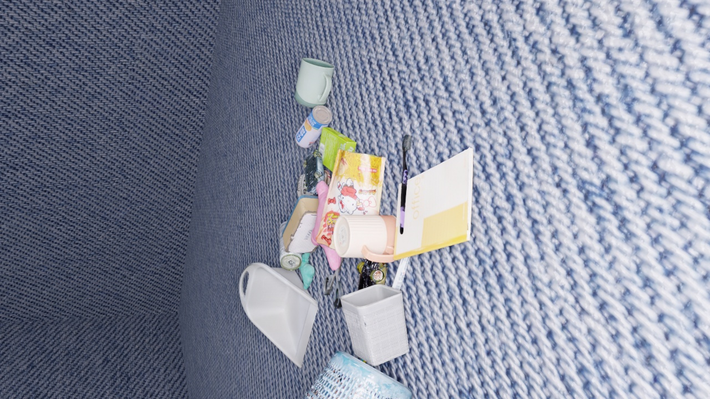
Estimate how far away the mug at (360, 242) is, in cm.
93.9
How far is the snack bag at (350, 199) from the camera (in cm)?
103.5
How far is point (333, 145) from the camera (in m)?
1.184
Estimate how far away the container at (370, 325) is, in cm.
90.8
